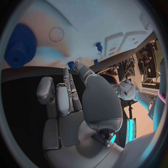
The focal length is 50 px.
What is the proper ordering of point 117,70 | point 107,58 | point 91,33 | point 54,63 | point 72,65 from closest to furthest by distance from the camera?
point 91,33 → point 54,63 → point 72,65 → point 107,58 → point 117,70

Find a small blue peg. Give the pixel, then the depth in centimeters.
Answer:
[71,65], 14.9 centimeters

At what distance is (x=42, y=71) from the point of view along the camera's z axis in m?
0.138

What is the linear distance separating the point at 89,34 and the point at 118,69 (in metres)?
1.518

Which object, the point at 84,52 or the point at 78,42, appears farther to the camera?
the point at 84,52

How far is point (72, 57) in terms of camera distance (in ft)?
0.416

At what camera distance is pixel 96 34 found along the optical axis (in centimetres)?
7.1

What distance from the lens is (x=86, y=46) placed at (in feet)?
0.342

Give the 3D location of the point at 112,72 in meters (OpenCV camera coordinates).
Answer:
(1.073, -0.339, 1.507)

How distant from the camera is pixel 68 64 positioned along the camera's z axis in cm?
16.2

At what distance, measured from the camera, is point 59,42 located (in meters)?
0.065

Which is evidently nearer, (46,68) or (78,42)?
(78,42)

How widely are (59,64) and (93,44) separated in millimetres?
113

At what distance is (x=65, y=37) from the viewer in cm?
6.1

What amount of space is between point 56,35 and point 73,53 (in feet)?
0.213

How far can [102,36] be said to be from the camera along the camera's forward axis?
0.079 meters

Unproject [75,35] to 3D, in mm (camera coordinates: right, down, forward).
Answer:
(-12, -66, 64)

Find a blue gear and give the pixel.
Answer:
(19, 46)

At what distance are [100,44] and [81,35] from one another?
0.192ft
